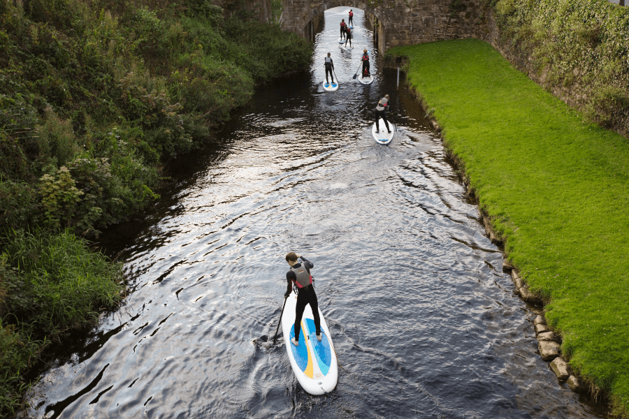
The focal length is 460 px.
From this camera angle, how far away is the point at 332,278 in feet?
36.9

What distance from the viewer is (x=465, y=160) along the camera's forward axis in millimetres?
16078

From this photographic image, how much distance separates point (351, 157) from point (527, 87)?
927 centimetres

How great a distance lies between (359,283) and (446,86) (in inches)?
620

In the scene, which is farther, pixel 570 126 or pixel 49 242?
pixel 570 126

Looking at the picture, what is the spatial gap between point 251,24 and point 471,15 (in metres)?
15.2

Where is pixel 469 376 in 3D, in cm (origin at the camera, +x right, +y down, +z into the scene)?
(285, 308, 840)

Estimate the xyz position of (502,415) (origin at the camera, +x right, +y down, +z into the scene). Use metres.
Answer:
(3.15, 3.46, 7.64)

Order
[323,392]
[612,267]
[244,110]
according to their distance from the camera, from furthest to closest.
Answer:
[244,110] > [612,267] > [323,392]

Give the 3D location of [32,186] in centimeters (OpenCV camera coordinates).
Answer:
(-737, -59, 1193)

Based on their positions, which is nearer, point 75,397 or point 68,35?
point 75,397

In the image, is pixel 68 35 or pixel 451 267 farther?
pixel 68 35

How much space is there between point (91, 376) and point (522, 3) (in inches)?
976

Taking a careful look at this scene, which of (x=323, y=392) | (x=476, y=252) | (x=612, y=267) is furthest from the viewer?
(x=476, y=252)

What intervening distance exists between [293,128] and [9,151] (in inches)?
476

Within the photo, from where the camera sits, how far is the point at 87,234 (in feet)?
41.8

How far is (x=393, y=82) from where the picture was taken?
2806 cm

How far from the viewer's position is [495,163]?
15.1 metres

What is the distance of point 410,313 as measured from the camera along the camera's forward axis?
10.0 m

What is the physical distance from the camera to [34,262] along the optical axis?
10.5 m

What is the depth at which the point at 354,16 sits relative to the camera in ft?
190

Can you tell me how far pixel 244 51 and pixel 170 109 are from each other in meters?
12.3

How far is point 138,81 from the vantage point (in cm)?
1816
